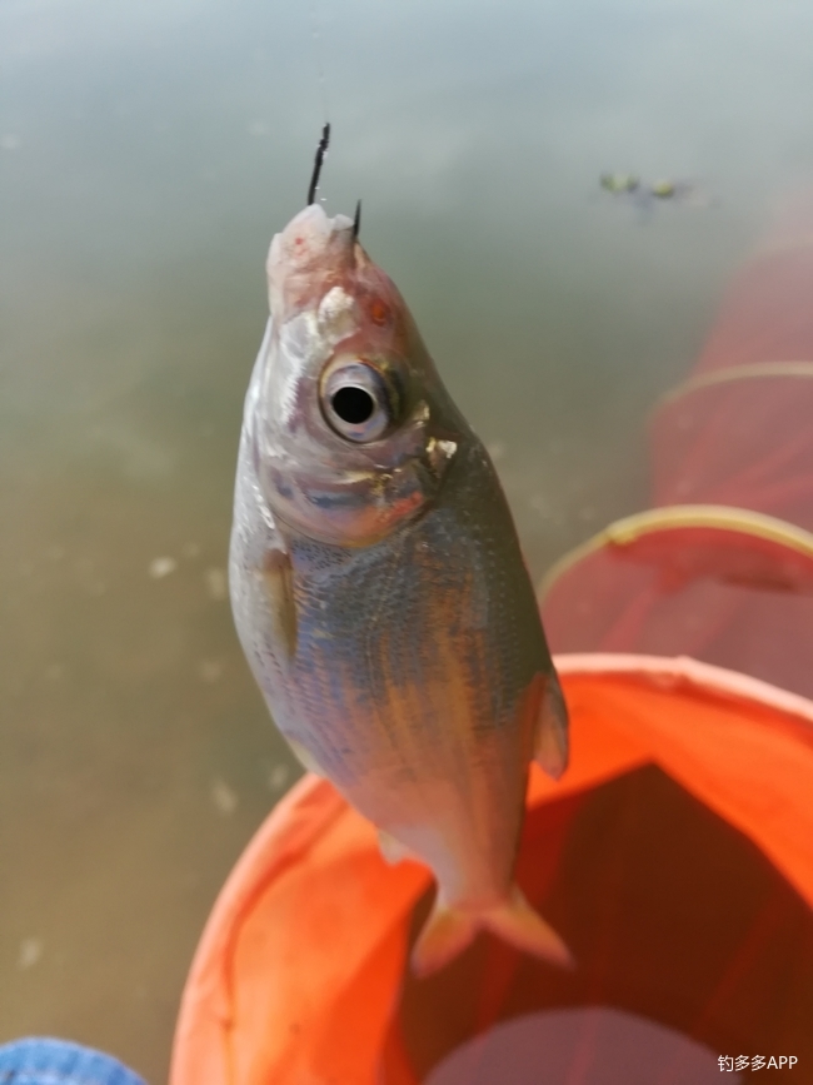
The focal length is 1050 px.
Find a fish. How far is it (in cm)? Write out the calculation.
Position in the image: (392, 587)
Edges: (292, 224), (523, 950)
Span in the image = sqrt((523 - 292)^2 + (950 - 224)^2) = 762 px
True span ≈ 13.5 cm
Depth = focal length * true span / span in the image = 1050 * 13.5 / 762 = 18.6 cm
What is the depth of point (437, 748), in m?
0.20
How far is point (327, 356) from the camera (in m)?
0.17
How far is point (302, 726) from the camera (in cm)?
19.9
